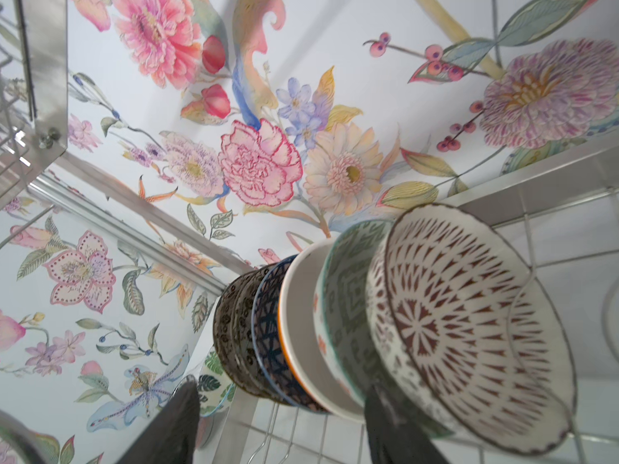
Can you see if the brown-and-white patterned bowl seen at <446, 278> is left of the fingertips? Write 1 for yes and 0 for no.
0

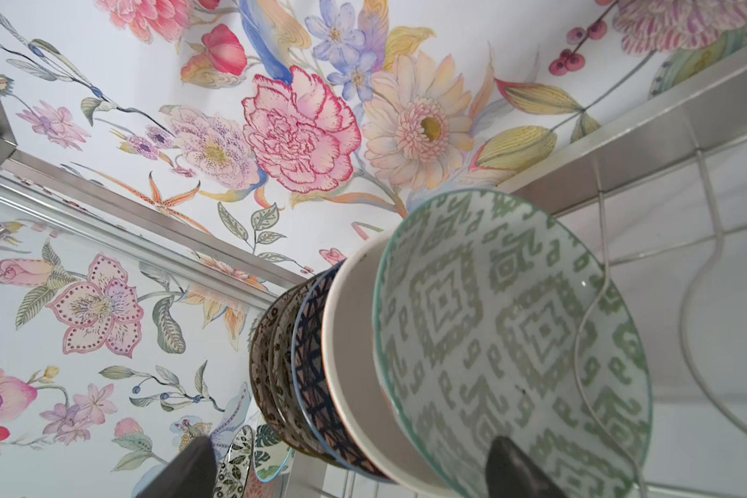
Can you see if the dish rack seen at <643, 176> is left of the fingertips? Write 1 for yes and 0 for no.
0

